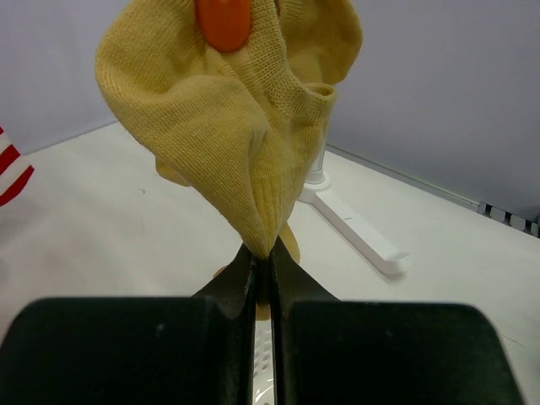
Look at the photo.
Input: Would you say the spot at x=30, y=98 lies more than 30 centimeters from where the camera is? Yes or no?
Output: yes
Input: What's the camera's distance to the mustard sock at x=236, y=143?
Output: 9.0 centimeters
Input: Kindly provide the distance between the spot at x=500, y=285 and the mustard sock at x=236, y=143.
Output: 43.3 centimeters
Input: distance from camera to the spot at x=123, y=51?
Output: 8.1 centimeters
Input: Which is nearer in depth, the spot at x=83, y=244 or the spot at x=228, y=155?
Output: the spot at x=228, y=155
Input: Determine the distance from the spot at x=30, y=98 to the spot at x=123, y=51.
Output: 55.3 centimeters
